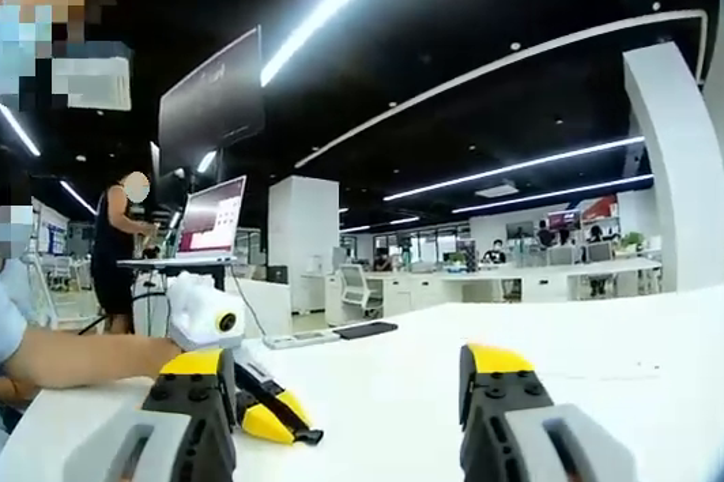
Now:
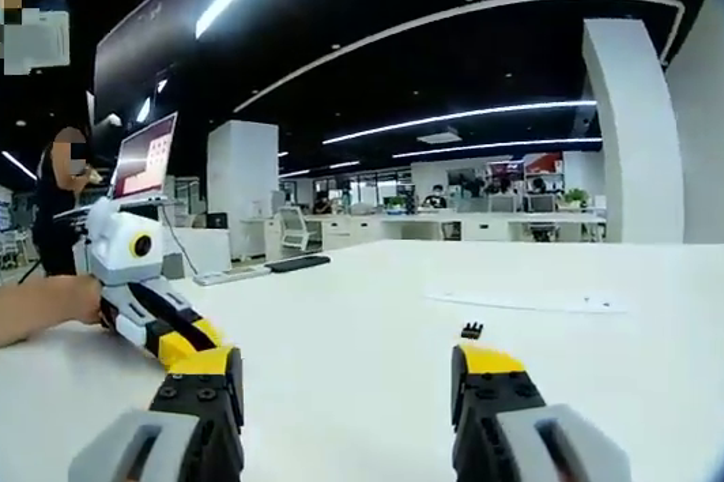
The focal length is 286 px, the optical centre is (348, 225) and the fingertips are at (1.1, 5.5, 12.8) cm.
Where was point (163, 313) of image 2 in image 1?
[248, 385]
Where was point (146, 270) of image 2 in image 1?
[228, 341]
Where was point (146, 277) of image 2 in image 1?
[227, 347]
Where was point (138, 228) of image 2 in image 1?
[223, 305]
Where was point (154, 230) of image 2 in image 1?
[238, 308]
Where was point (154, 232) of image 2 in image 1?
[238, 310]
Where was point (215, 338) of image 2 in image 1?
[298, 410]
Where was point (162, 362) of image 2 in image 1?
[247, 430]
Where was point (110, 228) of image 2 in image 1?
[194, 302]
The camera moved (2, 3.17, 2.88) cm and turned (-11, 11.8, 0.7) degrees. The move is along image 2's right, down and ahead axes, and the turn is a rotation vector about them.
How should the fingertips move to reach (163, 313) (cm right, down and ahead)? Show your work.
Same point in image 1: (248, 385)
Lens distortion: too large to triangulate
Estimated depth ≈ 22.3 cm
Right of the camera ≈ -17.6 cm
Down from the camera ≈ 8.5 cm
Offset = (right, down, depth) - fingertips = (-17.6, 8.5, 22.3) - (1.1, 5.5, 12.8) = (-18.7, 3.0, 9.5) cm
Between the fingers? no
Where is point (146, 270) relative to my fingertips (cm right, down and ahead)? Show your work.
Same point in image 1: (228, 341)
Lens distortion: too large to triangulate
Estimated depth ≈ 23.0 cm
Right of the camera ≈ -20.0 cm
Down from the camera ≈ 4.5 cm
Offset = (right, down, depth) - fingertips = (-20.0, 4.5, 23.0) - (1.1, 5.5, 12.8) = (-21.1, -1.0, 10.2) cm
Between the fingers? no
